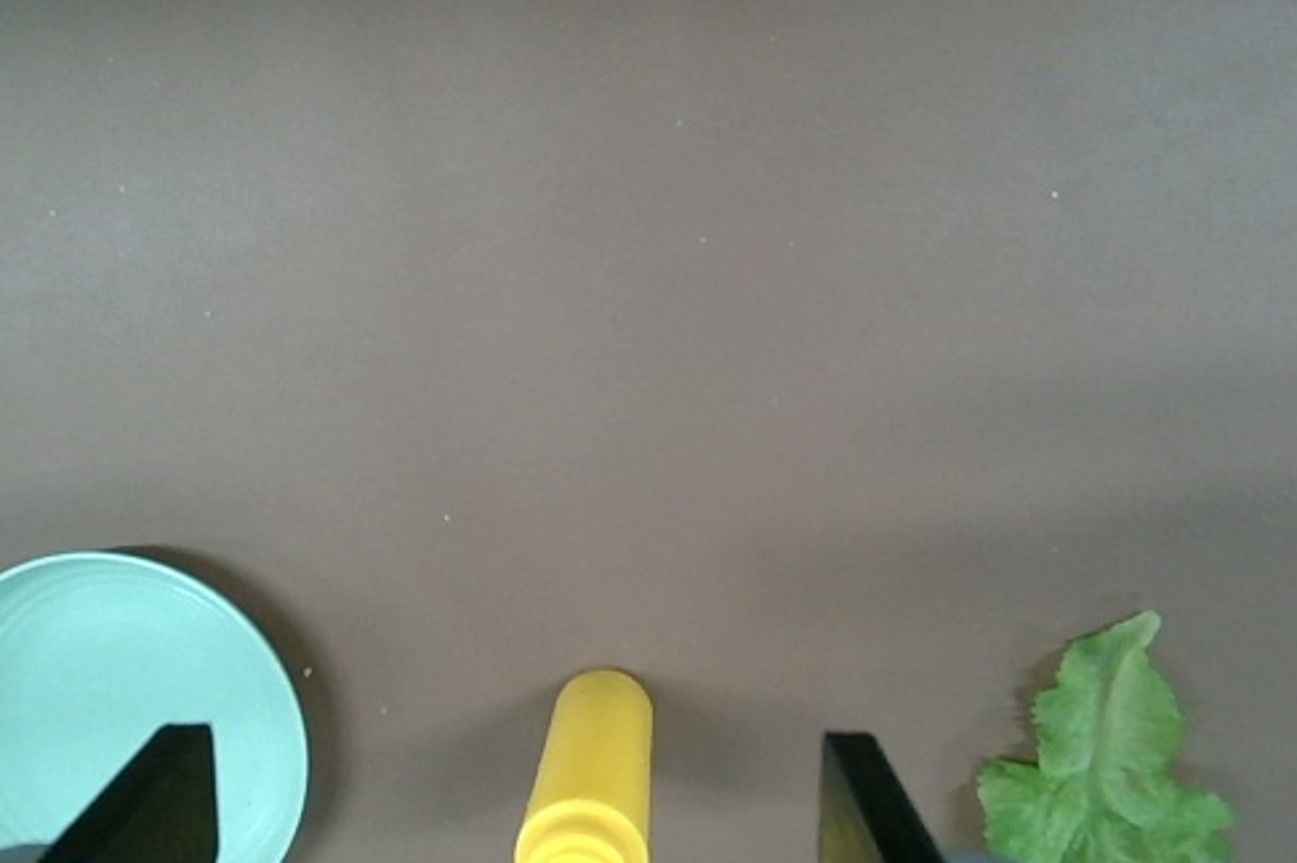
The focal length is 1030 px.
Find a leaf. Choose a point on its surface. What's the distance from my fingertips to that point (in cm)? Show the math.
Where the fingertips would meet: pixel (528, 755), depth: about 16.4 cm
Leaf: pixel (1130, 843), depth: about 47.8 cm
Ahead = object depth - fingertip depth = 47.8 - 16.4 = 31.4 cm
Right of the fingertips: about 26.1 cm
Down from the fingertips: about 15.7 cm
Total distance = sqrt(ahead^2 + right^2 + down^2) = sqrt(31.4^2 + 26.1^2 + 15.7^2) = 43.7 cm
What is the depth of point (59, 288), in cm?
49.6
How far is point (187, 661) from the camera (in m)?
0.504
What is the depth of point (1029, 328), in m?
0.471
